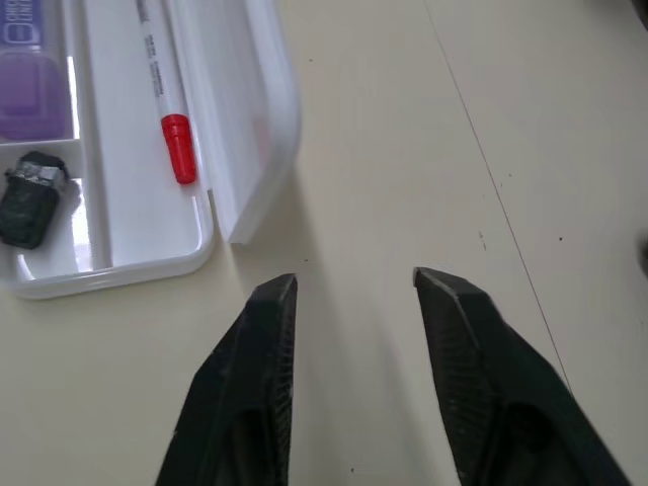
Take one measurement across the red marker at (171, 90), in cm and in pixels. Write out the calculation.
Actual span ≈ 1.4 cm
Edges: (155, 94), (182, 88)
Span in the image = √((182 - 155)² + (94 - 88)²) = 28 px
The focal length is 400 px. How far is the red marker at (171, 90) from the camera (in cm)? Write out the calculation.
Depth = focal length · actual span / span in the image = 400 · 1.4 / 28 = 20.0 cm
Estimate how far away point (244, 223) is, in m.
0.16
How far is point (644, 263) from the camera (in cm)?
27.8
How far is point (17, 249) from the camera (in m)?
0.16
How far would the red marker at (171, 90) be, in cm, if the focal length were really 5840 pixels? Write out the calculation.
Depth = focal length · actual span / span in the image = 5840 · 1.4 / 28 = 292.0 cm
